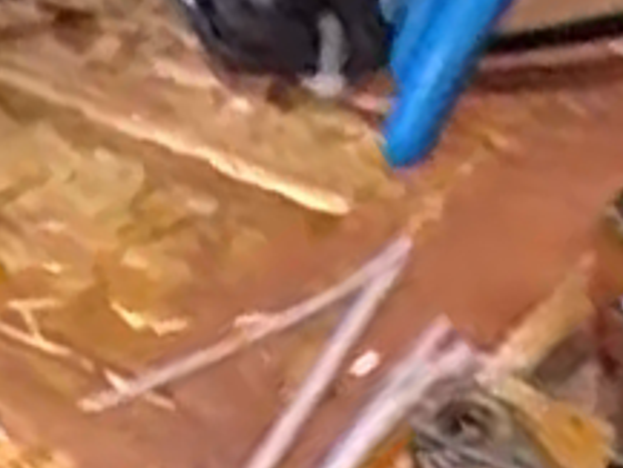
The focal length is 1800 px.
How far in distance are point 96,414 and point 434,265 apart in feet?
0.312

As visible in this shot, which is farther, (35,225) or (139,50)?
(139,50)

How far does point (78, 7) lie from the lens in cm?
56.2

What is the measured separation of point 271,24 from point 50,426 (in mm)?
137

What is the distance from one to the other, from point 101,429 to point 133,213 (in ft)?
0.261

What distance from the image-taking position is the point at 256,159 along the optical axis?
1.645 feet

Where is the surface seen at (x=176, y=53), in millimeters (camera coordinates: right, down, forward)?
(-40, -54, 537)

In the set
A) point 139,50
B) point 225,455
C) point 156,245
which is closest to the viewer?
point 225,455

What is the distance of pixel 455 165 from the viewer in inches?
19.27

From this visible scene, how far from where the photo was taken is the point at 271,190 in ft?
1.608

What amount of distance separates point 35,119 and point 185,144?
0.152 ft

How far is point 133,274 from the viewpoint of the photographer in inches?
18.36

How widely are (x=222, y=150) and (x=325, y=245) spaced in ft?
0.175

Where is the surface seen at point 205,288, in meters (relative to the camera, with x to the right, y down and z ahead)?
(-0.027, 0.014, 0.461)

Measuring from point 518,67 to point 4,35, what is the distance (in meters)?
0.158

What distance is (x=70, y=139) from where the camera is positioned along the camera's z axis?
506 mm

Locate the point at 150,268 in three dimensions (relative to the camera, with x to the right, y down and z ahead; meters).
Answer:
(-0.042, 0.009, 0.466)

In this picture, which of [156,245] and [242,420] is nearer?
[242,420]

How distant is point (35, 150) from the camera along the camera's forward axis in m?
0.502

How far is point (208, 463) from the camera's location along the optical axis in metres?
0.410

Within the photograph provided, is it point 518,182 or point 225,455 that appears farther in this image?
point 518,182

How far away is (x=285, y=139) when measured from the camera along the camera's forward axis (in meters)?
0.507

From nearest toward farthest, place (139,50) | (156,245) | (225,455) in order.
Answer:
1. (225,455)
2. (156,245)
3. (139,50)
